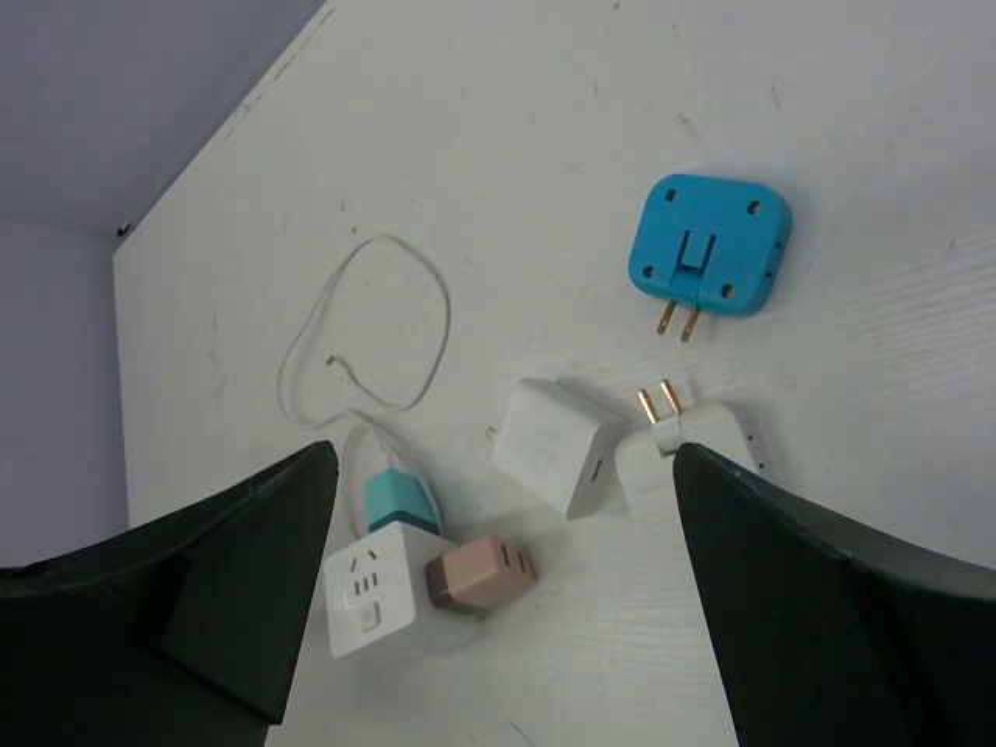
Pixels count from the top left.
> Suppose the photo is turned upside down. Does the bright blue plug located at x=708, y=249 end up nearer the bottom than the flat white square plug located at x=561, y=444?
yes
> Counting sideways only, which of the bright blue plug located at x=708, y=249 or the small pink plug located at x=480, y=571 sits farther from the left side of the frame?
the bright blue plug
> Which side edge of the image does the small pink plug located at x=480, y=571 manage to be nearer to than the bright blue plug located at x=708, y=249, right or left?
left
